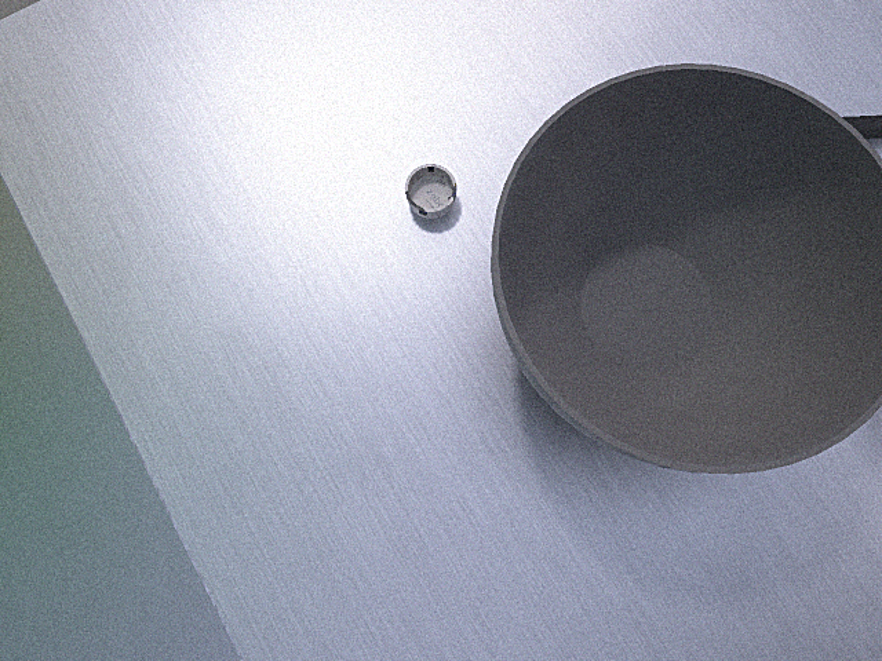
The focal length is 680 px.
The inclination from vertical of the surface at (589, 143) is 23°.
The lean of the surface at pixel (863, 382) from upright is 7°.
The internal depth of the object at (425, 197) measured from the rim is 0.011 m.
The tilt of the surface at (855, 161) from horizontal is 88°.
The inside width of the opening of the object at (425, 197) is 0.027 m.
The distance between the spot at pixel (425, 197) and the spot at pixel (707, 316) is 0.181 m.
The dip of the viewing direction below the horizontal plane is 77°.
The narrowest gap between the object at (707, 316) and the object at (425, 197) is 0.055 m.
